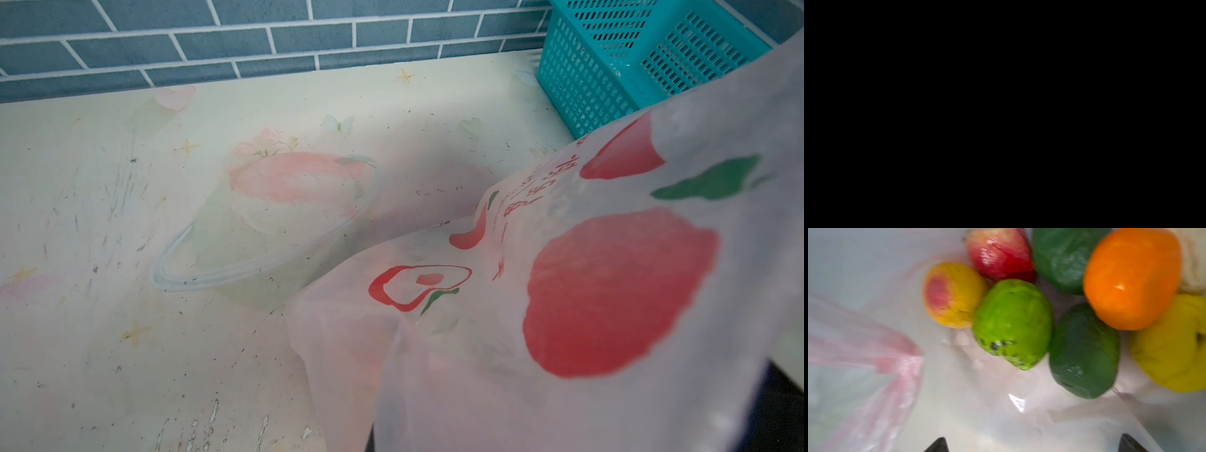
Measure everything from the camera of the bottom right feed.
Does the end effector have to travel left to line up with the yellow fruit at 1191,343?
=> no
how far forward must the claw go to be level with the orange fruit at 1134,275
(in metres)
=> 0.041 m
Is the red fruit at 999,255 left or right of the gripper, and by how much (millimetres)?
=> left: 25 mm
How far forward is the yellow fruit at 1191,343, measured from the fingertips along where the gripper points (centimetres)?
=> 4.5 cm
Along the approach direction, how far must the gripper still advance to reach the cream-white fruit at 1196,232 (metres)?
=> 0.069 m
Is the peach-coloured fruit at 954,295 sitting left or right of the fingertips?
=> left
